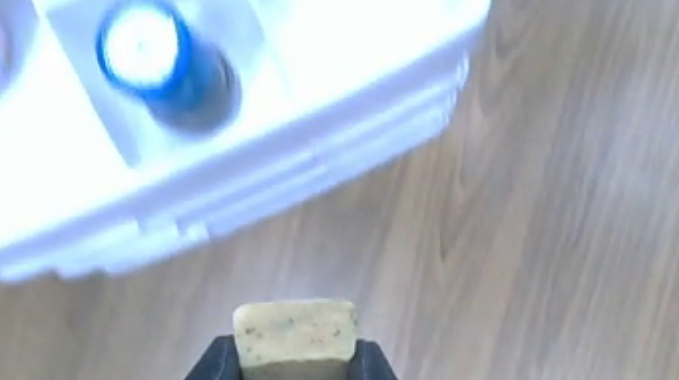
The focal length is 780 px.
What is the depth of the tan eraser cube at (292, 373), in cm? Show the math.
True size ≈ 1.7 cm
Endpoints: (243, 373), (345, 373)
Apparent size = 345 - 243 = 102 px
Depth = focal length · true size / apparent size = 780 · 1.7 / 102 = 13.0 cm
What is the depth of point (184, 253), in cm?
49.0
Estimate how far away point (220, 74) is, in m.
0.250
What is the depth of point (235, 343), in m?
0.136
